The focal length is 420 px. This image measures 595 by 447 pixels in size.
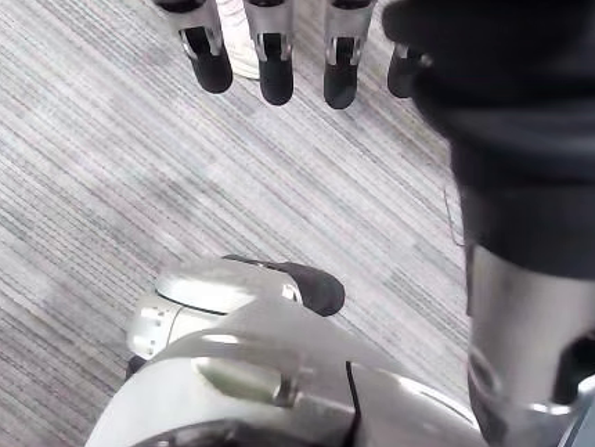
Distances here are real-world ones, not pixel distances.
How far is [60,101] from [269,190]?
0.299 meters

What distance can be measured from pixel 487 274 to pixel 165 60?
61.2cm

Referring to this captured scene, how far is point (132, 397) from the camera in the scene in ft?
0.568

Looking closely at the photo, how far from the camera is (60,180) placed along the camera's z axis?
1.860ft

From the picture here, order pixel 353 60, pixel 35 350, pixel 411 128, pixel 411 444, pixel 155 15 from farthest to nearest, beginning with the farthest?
pixel 411 128, pixel 155 15, pixel 35 350, pixel 353 60, pixel 411 444

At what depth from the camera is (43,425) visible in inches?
21.75

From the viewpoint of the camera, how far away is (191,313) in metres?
0.344

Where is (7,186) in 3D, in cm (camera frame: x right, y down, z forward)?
(-36.6, -4.9, 55.8)

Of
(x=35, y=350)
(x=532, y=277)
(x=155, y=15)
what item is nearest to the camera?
(x=532, y=277)

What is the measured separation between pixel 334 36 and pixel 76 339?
54.7 cm

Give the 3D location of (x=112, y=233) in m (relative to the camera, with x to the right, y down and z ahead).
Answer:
(-0.241, 0.012, 0.573)

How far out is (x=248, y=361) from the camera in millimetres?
166

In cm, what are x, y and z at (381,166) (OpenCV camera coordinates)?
(13.2, -8.9, 64.3)

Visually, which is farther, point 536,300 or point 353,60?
point 353,60

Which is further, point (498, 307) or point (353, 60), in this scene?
point (353, 60)

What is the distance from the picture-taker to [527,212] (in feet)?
0.226

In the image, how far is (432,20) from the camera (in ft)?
0.199

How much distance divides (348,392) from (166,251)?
1.553 feet

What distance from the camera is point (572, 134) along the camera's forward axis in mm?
57

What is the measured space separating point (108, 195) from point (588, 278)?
1.929 feet

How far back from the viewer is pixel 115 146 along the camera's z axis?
1.903ft

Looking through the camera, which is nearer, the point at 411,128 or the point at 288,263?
the point at 288,263

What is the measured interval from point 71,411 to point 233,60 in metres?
0.511
